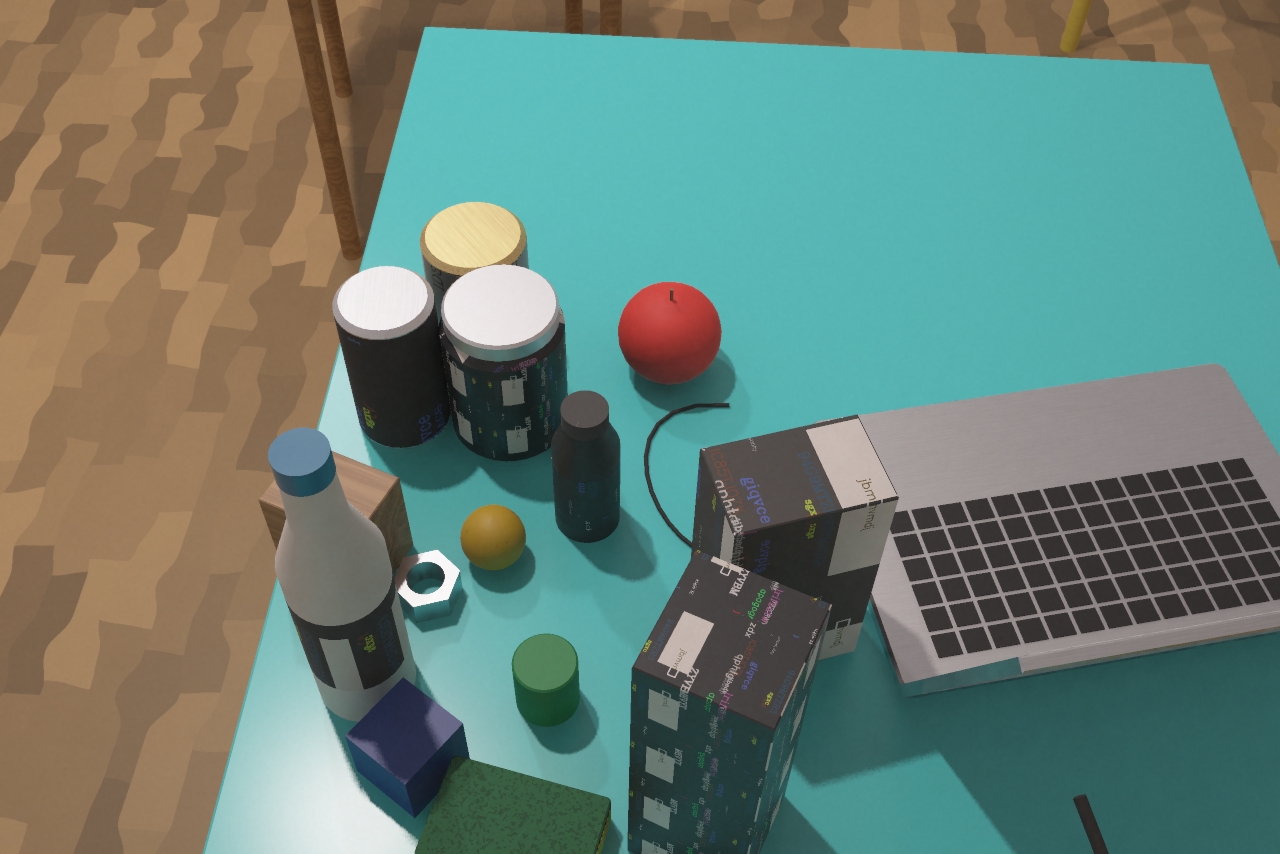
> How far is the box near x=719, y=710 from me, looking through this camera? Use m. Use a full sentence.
From where the picture was taken, the box near x=719, y=710 is about 0.58m away.
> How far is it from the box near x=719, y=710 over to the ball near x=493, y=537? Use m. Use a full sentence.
distance from the box near x=719, y=710 to the ball near x=493, y=537 is roughly 0.30m
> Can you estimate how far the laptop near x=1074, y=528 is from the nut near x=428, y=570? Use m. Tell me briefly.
Straight-line distance, the nut near x=428, y=570 to the laptop near x=1074, y=528: 0.43m.
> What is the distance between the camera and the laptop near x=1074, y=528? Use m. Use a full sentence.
The laptop near x=1074, y=528 appears at a camera distance of 0.89m.
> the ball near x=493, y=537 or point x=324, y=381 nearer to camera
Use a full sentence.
In the comparison between the ball near x=493, y=537 and point x=324, y=381, the closer to the camera is the ball near x=493, y=537.
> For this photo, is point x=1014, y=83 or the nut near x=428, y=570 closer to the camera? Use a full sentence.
Out of point x=1014, y=83 and the nut near x=428, y=570, closest to the camera is the nut near x=428, y=570.
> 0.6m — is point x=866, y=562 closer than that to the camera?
nope
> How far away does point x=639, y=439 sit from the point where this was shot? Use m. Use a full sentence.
From where the picture was taken, point x=639, y=439 is about 0.95m away.
